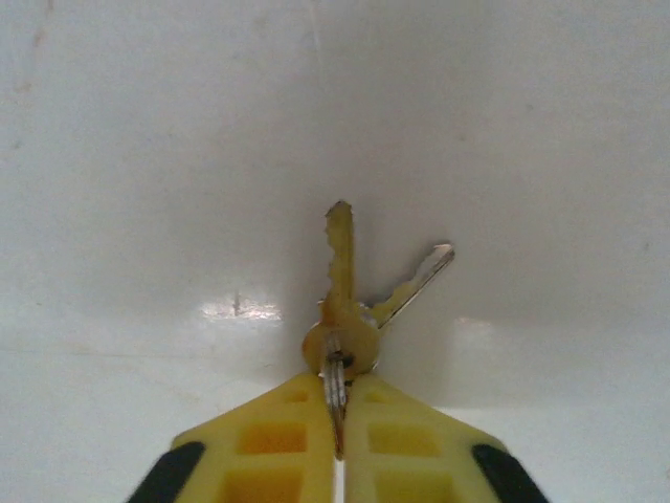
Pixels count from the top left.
Prompt: If you measured straight from point (548, 205) to the small brassy metal key at (339, 267) with a ruler, what would you get?
Response: 39 millimeters

Prompt: If you measured straight from point (95, 239) to the white table at (157, 156) with a ruler, what would you get?
Response: 25 millimeters

Prompt: If you measured straight from point (567, 441) to point (76, 285) with a ruler, what would you get?
Response: 117 millimeters

Prompt: If you measured straight from point (21, 214) to point (592, 179) with a ruler, what would you get?
Response: 112 millimeters

